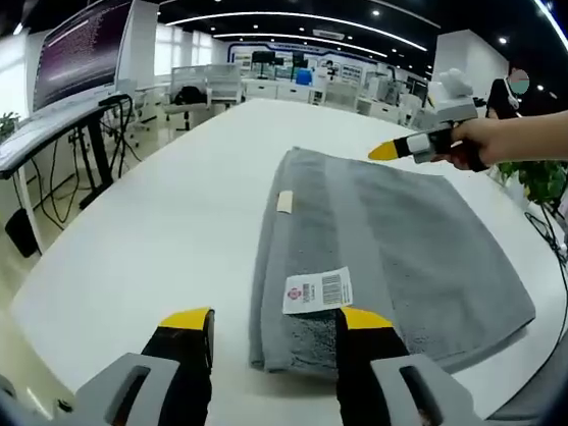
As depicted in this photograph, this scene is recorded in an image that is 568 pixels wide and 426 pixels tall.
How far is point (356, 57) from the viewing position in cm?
482.4

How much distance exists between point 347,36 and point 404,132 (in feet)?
19.496

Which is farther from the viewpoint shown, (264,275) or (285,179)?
(285,179)

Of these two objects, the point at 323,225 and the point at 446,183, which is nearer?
the point at 323,225

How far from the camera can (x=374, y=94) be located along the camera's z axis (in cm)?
306.2

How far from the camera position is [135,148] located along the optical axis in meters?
2.229

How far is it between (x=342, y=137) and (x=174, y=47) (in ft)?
18.496

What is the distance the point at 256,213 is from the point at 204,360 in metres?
0.177

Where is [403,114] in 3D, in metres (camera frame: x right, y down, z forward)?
(1.599, -1.316, 2.361)

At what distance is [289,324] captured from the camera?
132 mm

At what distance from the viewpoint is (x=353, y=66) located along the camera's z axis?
4.978m

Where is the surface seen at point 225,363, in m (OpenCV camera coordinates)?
(-0.037, 0.095, 0.109)

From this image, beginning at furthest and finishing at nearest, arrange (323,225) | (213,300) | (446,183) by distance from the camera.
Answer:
(446,183) > (323,225) > (213,300)

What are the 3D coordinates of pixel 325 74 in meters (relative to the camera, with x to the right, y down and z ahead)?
(0.646, -2.135, 2.813)

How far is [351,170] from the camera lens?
35.7cm

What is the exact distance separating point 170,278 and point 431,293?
0.236 metres

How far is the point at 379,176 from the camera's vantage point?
35.7cm

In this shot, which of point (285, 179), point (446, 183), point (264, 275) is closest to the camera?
point (264, 275)

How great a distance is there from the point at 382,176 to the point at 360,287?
25.7 cm

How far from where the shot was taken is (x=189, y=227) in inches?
8.00

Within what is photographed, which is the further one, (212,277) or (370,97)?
(370,97)

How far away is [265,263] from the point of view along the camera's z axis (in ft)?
0.594

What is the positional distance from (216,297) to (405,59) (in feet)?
23.066
